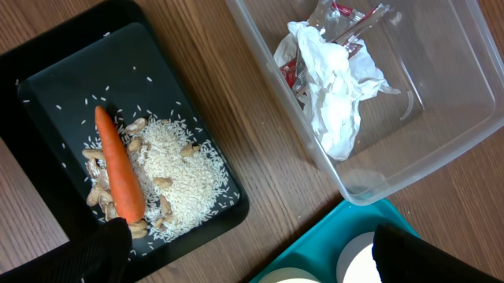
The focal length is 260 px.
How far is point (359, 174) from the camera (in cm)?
32.7
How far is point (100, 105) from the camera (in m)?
0.295
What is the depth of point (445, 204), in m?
0.338
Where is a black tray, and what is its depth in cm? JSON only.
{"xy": [47, 86], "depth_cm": 29.0}
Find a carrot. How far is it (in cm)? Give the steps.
Position in the image: (118, 170)
Edge pixels: (100, 107), (136, 222)
Size in the image = √((136 − 100)² + (222 − 107)²) = 121 px
Physical size ≈ 13.4 cm
Depth = focal length × physical size ÷ size in the image = 260 × 13.4 ÷ 121 = 28.8 cm
